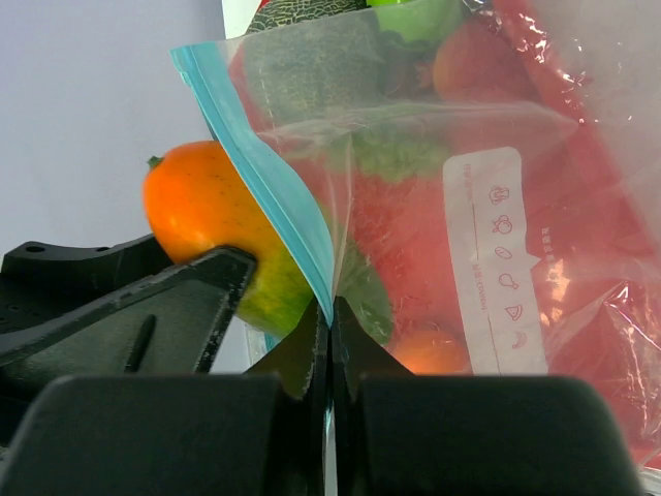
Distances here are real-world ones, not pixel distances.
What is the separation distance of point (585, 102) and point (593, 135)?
2.2 cm

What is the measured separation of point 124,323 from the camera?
127 millimetres

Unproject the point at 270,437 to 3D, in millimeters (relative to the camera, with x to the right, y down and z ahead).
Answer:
(-6, 16, 35)

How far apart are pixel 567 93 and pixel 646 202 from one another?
85 mm

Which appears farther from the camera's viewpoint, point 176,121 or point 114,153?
point 176,121

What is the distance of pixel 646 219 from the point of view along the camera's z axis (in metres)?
0.250

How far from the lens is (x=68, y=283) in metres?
0.192

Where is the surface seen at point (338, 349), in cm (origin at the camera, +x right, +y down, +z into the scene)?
(0.1, 2.3, 9.5)

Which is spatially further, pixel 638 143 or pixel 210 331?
pixel 638 143

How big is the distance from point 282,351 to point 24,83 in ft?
1.897

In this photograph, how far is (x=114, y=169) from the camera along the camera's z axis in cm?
56.7

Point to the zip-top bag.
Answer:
(537, 207)

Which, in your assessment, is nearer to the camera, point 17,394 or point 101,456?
point 101,456

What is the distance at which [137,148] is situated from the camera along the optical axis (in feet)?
1.907

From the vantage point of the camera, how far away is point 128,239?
0.600 metres

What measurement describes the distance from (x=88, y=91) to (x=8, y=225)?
0.199 m

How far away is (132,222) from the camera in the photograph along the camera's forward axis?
600 millimetres

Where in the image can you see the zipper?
[263, 171]

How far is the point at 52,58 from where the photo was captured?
494 millimetres
